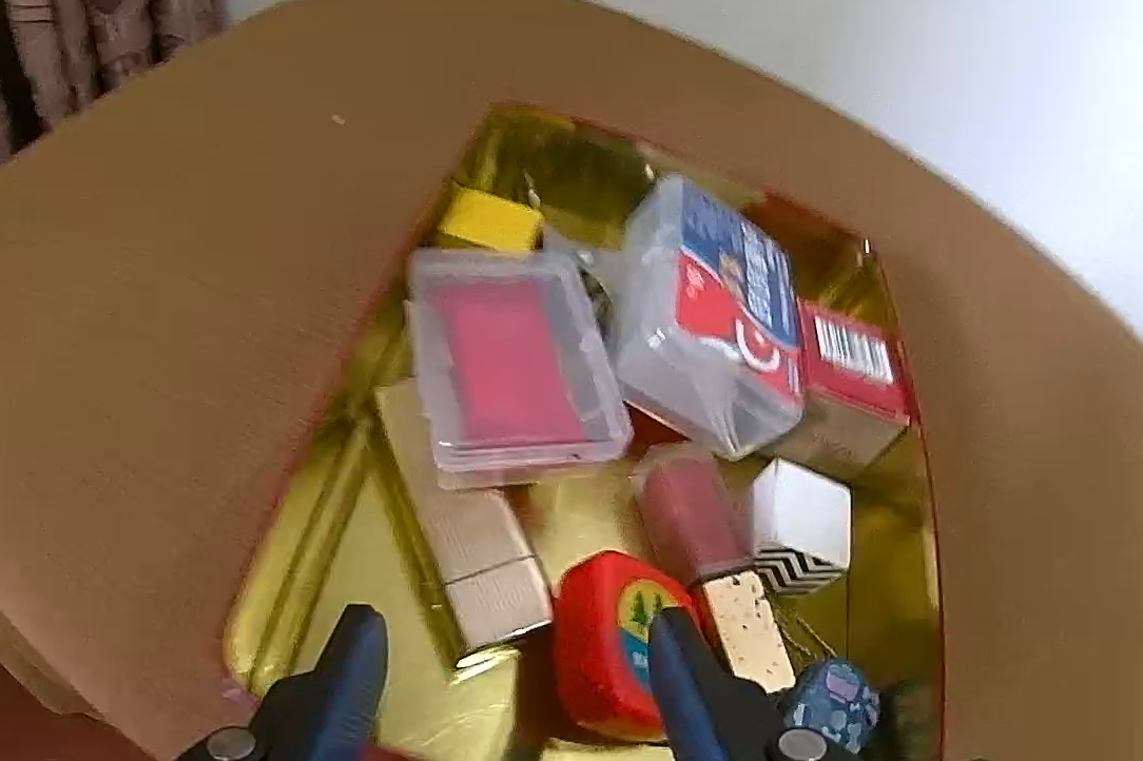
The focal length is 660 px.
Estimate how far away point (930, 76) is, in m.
0.410
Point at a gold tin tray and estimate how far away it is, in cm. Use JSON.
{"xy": [337, 551], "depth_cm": 19.7}
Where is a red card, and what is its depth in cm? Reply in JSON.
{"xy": [517, 372], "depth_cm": 19.9}
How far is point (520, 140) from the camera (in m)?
0.262
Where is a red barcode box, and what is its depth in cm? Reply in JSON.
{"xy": [854, 372], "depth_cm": 22.3}
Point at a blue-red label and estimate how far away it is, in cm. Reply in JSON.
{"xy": [722, 309], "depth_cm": 20.8}
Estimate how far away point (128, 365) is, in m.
0.225
